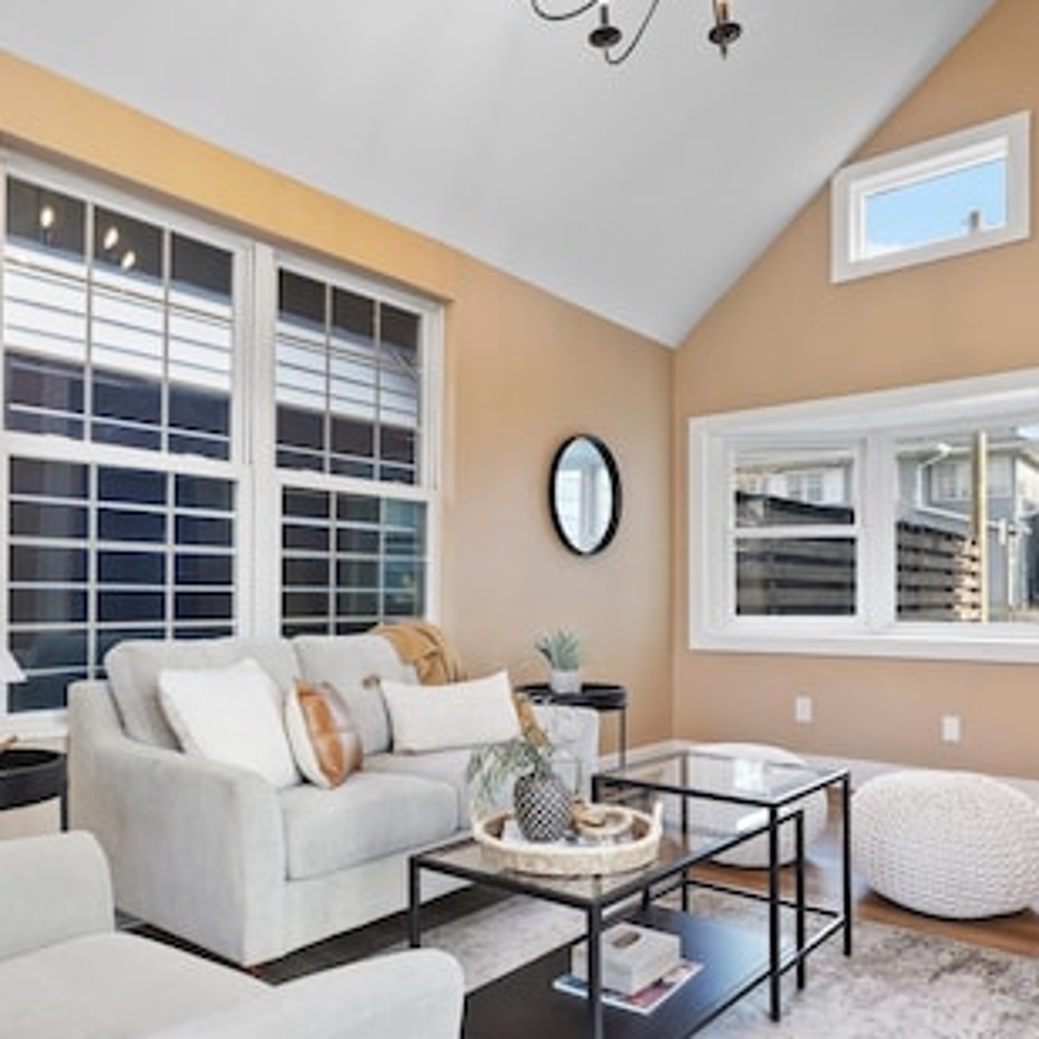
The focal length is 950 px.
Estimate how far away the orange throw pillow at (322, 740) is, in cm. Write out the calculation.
Edge pixels: (299, 679), (340, 785)
True span ≈ 33.5 cm
Apparent span = √((340 − 299)² + (785 − 679)²) = 114 px
Distance from the camera = focal length × true span ÷ apparent span = 950 × 33.5 ÷ 114 = 279.2 cm
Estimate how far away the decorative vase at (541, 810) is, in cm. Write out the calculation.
Edge pixels: (541, 767), (541, 843)
True span ≈ 17.1 cm
Apparent span = 843 − 767 = 76 px
Distance from the camera = focal length × true span ÷ apparent span = 950 × 17.1 ÷ 76 = 213.8 cm
